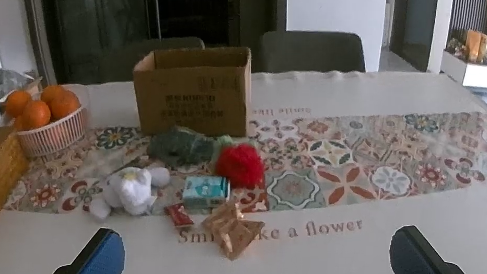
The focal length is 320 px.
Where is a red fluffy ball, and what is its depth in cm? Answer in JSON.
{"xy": [240, 163], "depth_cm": 52.2}
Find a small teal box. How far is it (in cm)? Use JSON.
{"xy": [206, 189], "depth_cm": 50.2}
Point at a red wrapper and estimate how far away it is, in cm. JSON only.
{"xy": [178, 215], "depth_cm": 46.7}
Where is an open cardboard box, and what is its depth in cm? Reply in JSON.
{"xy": [194, 95], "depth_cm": 63.4}
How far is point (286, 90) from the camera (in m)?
0.894
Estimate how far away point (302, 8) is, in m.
1.695
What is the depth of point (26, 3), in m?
1.485
